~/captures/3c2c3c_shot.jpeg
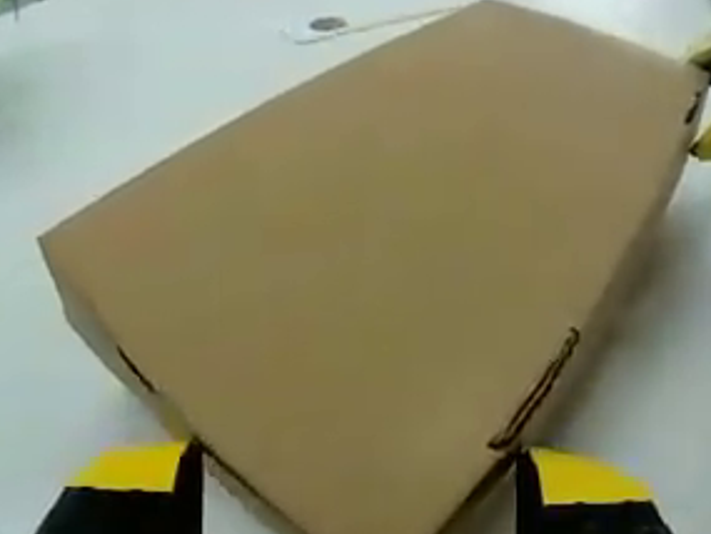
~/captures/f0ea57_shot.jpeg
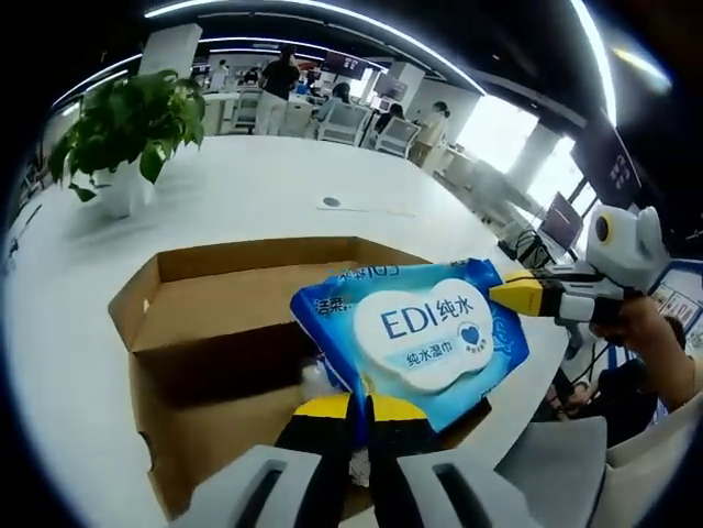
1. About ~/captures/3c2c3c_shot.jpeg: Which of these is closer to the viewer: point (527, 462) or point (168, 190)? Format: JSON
{"estimate": "point (527, 462)"}
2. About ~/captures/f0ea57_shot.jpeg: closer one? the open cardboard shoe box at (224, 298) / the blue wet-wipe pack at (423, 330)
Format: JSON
{"estimate": "blue wet-wipe pack"}
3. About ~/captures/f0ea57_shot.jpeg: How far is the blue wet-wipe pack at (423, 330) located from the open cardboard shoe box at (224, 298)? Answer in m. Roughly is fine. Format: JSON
{"estimate_m": 0.19}
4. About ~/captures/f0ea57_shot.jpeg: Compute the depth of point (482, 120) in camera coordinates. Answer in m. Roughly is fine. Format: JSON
{"estimate_m": 3.52}
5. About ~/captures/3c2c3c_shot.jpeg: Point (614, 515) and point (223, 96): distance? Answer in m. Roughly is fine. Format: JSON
{"estimate_m": 0.41}
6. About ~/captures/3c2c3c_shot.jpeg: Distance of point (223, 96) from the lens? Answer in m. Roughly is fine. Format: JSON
{"estimate_m": 0.41}
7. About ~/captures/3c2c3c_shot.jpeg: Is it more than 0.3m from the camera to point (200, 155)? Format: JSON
{"estimate": false}
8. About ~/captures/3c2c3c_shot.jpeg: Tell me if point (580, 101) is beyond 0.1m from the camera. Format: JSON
{"estimate": true}
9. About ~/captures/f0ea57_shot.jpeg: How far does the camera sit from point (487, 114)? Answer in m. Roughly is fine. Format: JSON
{"estimate_m": 3.40}
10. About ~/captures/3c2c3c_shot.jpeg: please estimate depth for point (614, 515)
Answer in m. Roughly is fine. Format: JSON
{"estimate_m": 0.08}
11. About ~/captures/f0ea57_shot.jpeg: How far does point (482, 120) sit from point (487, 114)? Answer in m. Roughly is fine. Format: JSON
{"estimate_m": 0.19}
